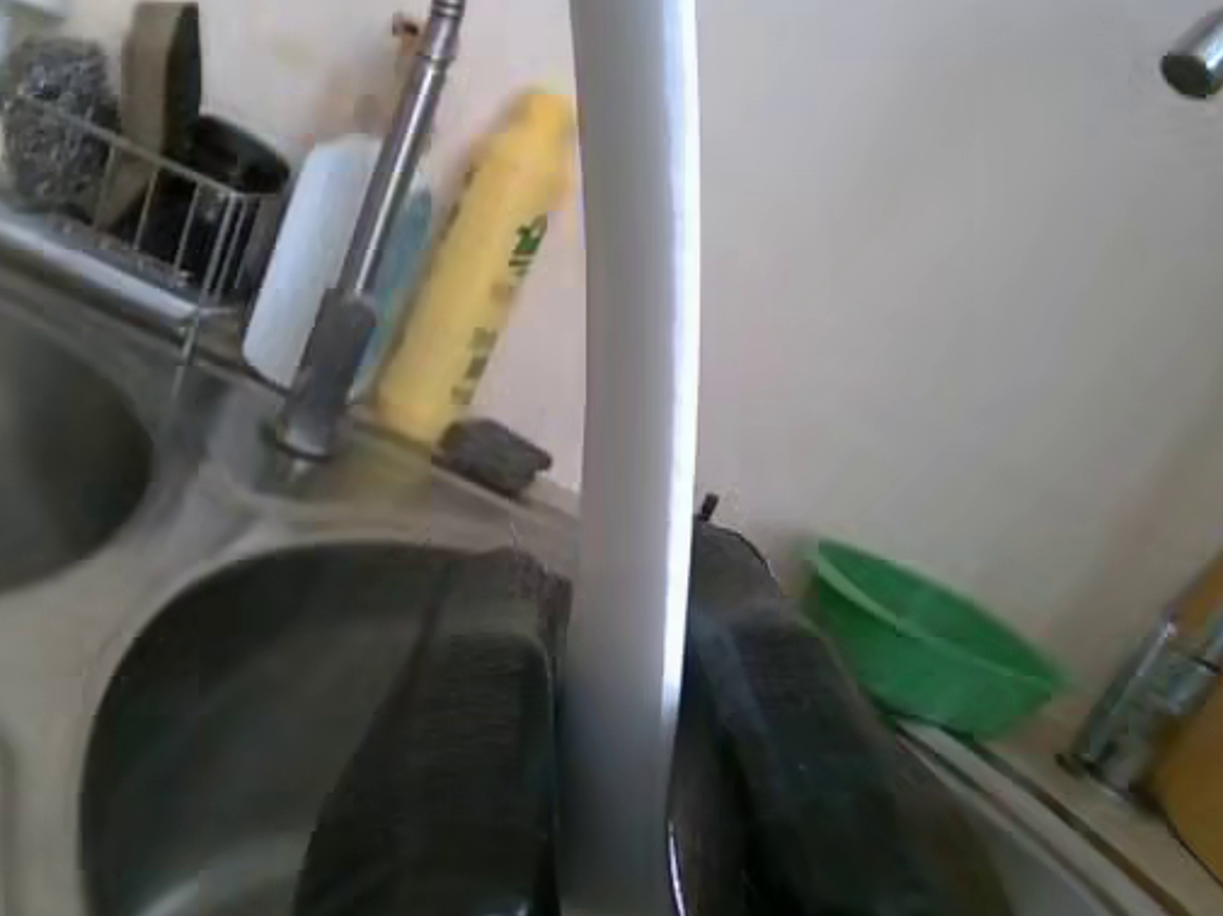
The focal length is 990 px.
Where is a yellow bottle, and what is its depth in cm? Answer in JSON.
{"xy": [473, 243], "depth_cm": 49.4}
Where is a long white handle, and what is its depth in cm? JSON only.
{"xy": [628, 304], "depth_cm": 7.2}
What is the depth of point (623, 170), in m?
0.072
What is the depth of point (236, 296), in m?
0.516
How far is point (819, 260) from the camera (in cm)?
52.8
